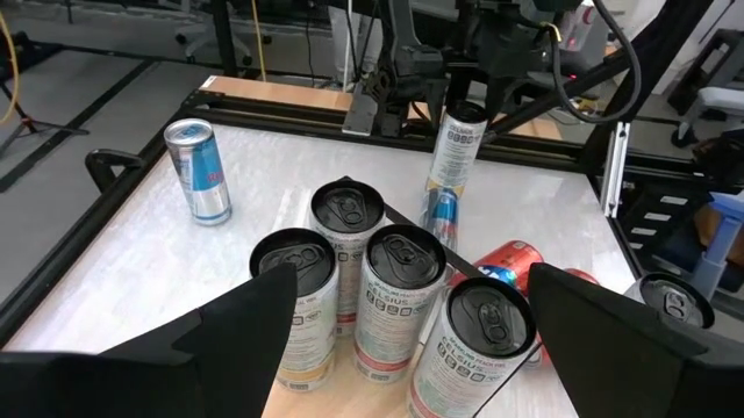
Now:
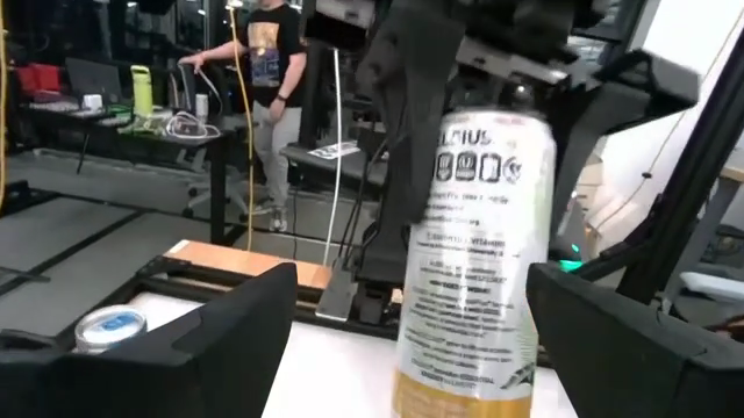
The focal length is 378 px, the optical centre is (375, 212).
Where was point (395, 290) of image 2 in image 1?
[411, 105]
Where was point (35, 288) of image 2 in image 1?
[79, 140]
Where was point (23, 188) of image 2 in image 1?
[25, 41]
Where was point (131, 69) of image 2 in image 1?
out of view
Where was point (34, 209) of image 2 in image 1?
[45, 64]
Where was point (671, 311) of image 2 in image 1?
[686, 134]
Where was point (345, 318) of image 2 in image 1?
[368, 133]
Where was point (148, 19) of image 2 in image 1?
out of view
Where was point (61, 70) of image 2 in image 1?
out of view
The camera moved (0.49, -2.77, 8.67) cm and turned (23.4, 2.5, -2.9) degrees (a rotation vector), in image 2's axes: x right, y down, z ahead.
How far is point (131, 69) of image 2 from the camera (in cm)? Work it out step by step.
In image 1: out of view, so can't triangulate
Estimated depth: about 182.4 cm
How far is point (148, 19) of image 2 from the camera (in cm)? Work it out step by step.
In image 1: out of view, so can't triangulate
Estimated depth: about 259.5 cm
